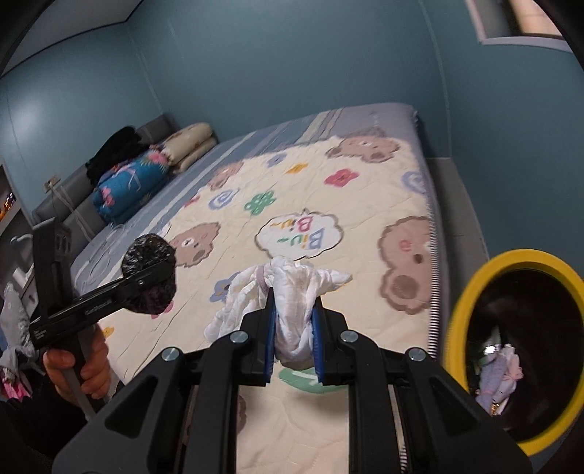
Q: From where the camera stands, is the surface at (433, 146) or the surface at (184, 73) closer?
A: surface at (433, 146)
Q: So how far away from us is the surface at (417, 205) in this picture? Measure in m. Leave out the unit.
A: 0.38
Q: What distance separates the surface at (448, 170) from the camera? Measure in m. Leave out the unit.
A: 1.25
